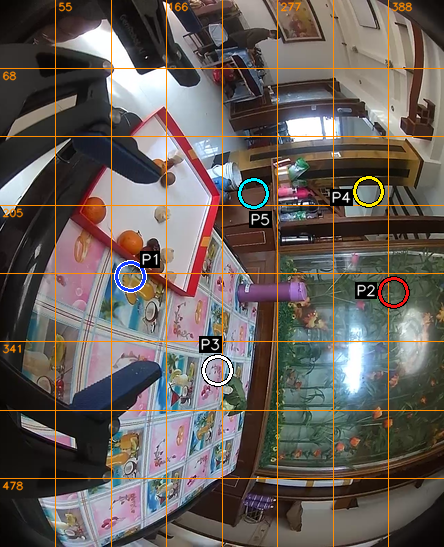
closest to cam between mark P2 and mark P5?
mark P2

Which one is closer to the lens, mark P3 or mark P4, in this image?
mark P3

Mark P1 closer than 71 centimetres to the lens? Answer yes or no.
Yes

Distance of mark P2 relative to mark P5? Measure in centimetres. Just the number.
146.5

